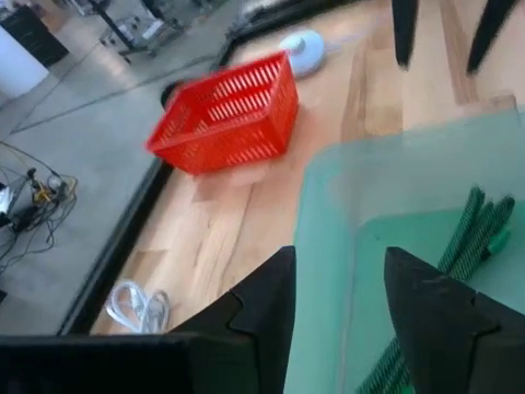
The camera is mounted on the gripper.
### How far must the arm move sideways so the gripper is aligned with the red basket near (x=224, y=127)? A rough figure will do.
9 cm to the left.

### What's the approach-axis offset to the red basket from the fingertips? A rough figure will do.
Approx. 23 cm.

